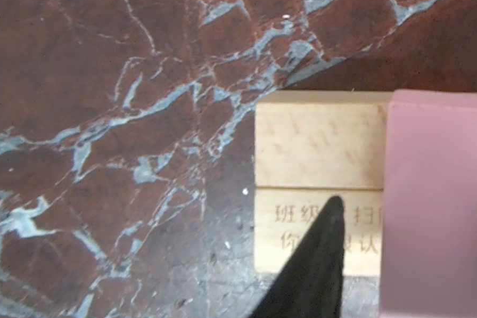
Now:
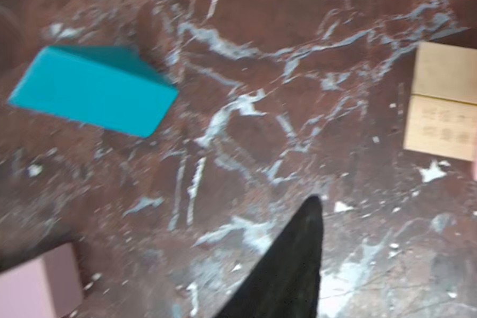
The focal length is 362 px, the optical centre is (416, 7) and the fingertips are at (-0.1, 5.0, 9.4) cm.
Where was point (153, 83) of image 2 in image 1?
out of view
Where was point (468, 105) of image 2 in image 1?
[346, 192]
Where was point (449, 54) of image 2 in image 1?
[305, 116]
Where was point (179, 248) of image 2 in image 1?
out of view
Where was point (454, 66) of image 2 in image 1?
[316, 135]
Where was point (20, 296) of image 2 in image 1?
out of view
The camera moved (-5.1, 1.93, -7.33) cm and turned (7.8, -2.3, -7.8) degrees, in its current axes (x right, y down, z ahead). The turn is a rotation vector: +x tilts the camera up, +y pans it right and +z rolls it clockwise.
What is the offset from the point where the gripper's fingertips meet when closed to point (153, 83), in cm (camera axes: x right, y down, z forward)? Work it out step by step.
Same point in image 1: out of view, so can't triangulate
Depth by eye ≈ 19.2 cm
Right of the camera ≈ -14.0 cm
Down from the camera ≈ 3.8 cm
From the fingertips = (right, down, depth) - fingertips = (-14.0, 3.8, 19.2) - (-0.1, 5.0, 9.4) = (-13.9, -1.2, 9.8) cm
Would the fingertips close on that exact spot? no
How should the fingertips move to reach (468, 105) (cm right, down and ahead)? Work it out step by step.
Same point in image 1: (346, 192)
Lens distortion: small
With the camera's turn undone = (346, 192) rotated by (-7.8, 2.3, 7.8) degrees = (326, 246)
Parallax in x = 326 - 468 = -142 px
Pixels from centre = 326 - 416 = -90 px
Depth = (focal length · move right - pixels from centre · move ahead) / parallax = (362 · (-5.1) - (-90) · (-7.33)) / (-142) = (-1846.2 - 659.7) / (-142) = -2505.9 / (-142) = 17.6 cm
Right of the camera ≈ 2.6 cm
Down from the camera ≈ 4.5 cm
From the fingertips = (right, down, depth) - fingertips = (2.6, 4.5, 17.6) - (-0.1, 5.0, 9.4) = (2.7, -0.5, 8.2) cm
Would the fingertips close on that exact spot? no
